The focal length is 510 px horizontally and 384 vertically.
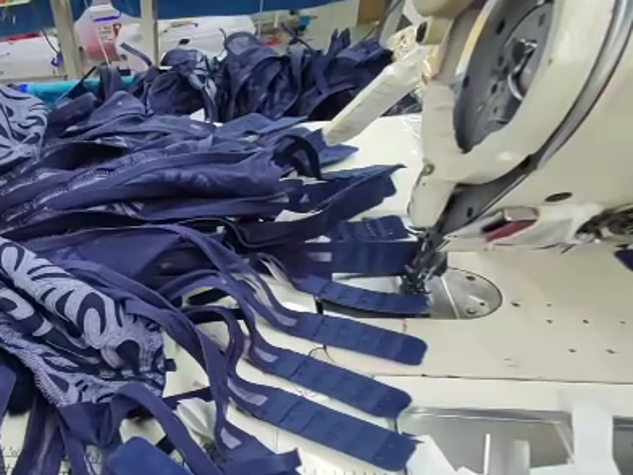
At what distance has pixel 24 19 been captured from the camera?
5.127ft

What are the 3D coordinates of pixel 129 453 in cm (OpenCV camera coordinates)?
(-8.8, 14.9, 24.2)

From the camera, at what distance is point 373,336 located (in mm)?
366

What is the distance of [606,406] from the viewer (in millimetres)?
338

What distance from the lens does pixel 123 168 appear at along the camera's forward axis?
1.155 ft

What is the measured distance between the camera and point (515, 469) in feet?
0.98

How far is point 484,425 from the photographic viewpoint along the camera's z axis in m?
0.32

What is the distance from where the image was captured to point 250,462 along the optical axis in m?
0.26

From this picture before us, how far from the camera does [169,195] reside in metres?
0.36

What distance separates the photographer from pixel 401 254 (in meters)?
0.44
